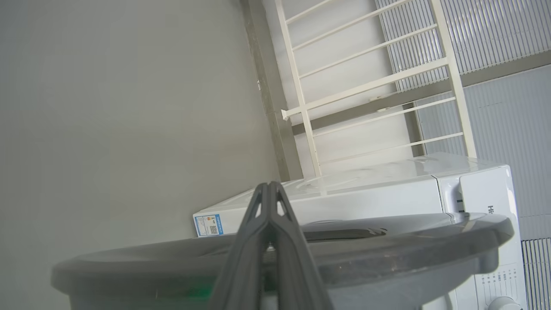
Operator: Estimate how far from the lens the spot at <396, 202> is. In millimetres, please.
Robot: 421
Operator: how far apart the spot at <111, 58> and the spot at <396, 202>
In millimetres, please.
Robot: 746
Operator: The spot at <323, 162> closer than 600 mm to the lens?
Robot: no
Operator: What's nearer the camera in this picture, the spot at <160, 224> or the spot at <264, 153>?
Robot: spot at <160, 224>
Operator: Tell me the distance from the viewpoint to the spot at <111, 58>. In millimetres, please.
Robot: 520
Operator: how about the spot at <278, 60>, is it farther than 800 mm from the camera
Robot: yes
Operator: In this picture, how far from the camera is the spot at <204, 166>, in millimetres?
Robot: 738
